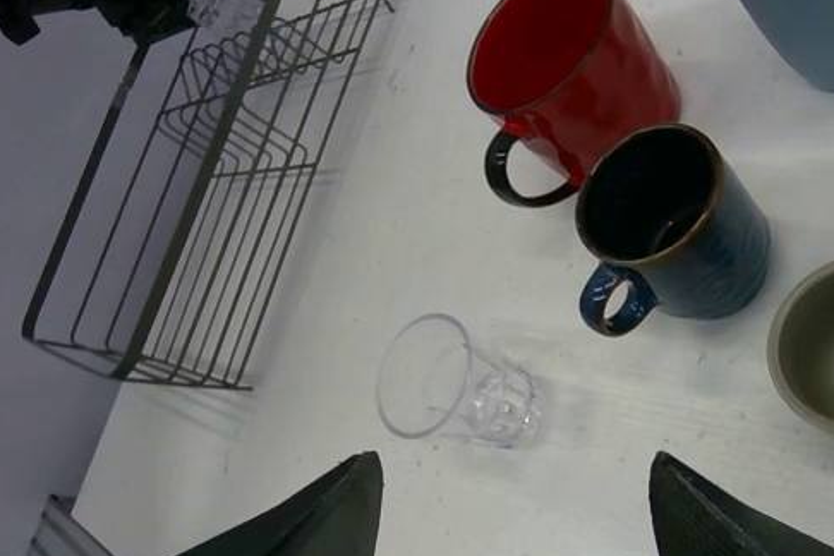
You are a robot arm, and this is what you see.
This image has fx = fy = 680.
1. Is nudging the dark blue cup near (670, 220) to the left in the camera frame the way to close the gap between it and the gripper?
Yes.
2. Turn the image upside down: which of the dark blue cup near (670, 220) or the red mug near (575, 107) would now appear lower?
The red mug.
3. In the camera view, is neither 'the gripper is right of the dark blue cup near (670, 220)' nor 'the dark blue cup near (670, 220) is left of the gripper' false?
No.
